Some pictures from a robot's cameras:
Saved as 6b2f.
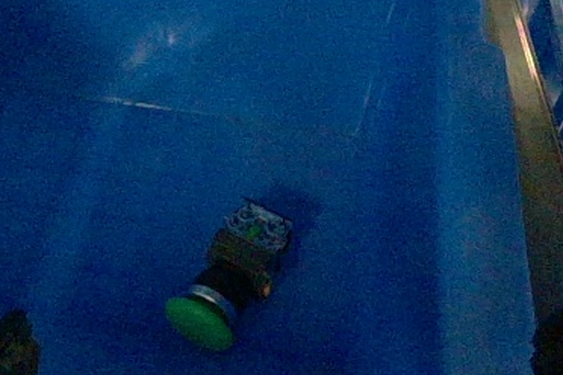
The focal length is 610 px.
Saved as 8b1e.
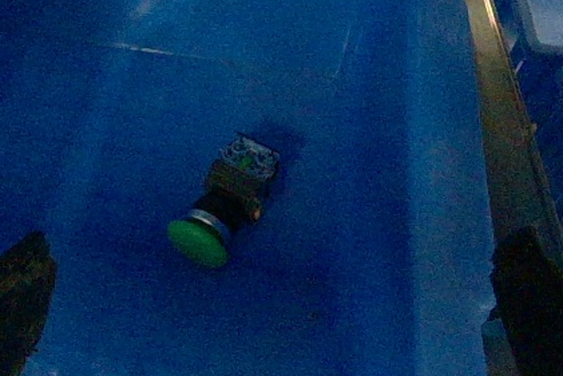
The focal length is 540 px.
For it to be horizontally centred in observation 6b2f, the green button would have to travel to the right.
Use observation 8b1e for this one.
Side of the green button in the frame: left.
